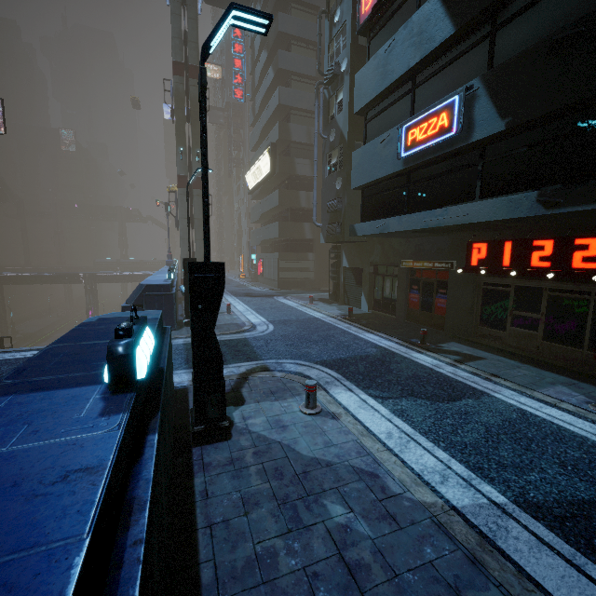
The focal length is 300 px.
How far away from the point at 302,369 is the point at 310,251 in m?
23.5

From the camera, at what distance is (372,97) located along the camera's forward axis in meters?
11.2

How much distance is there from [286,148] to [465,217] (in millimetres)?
25974

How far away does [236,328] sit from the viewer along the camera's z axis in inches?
517

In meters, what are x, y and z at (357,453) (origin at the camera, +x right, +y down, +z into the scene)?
(0.96, 2.51, 4.82)

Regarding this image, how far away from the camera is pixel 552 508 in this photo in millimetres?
3785

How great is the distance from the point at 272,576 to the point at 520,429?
16.7ft

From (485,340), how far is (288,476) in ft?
32.0

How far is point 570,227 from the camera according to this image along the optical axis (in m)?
8.16

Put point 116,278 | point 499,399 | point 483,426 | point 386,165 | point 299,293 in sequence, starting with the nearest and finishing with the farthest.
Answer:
point 483,426 < point 499,399 < point 386,165 < point 299,293 < point 116,278

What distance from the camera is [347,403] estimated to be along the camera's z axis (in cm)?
650

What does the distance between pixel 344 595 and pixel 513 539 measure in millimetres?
2086

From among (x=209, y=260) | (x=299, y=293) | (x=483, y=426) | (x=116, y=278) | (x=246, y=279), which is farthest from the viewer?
(x=116, y=278)

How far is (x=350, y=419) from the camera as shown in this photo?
578 cm

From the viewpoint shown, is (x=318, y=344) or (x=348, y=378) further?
(x=318, y=344)

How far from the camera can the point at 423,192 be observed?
9.53 meters

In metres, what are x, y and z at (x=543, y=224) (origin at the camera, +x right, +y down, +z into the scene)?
(6.52, -1.94, 7.92)

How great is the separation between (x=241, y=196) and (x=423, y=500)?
195 ft

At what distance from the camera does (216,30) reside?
4.39 metres

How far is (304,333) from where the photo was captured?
1231 cm

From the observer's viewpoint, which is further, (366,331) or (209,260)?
(366,331)

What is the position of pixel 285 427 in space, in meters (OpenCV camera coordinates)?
(-0.23, 2.40, 5.52)

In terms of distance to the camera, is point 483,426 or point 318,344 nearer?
point 483,426
